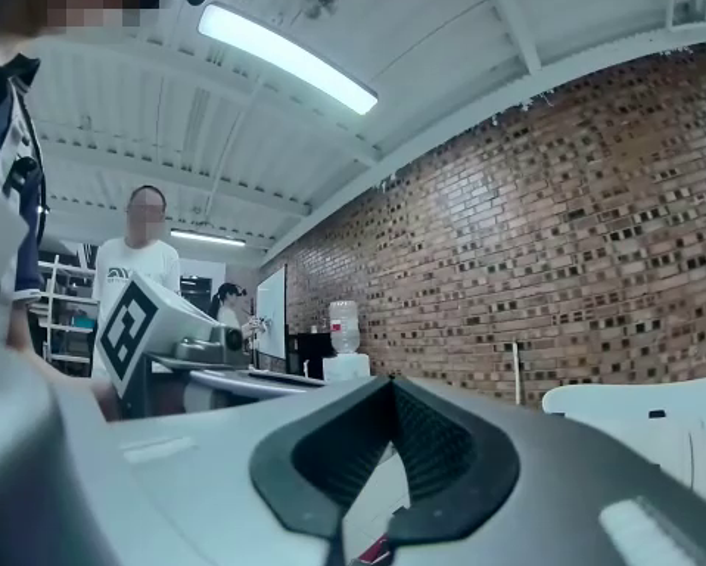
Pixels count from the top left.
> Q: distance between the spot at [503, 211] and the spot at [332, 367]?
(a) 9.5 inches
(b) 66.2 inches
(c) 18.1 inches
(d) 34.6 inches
b
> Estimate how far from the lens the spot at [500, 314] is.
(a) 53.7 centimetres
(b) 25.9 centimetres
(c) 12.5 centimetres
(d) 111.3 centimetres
d
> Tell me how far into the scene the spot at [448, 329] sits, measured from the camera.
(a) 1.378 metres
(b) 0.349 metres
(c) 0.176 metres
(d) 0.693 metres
a
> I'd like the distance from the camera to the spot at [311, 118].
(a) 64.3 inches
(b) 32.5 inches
a
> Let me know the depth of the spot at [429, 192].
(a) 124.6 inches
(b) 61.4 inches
b
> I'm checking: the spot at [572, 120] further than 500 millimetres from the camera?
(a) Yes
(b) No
a
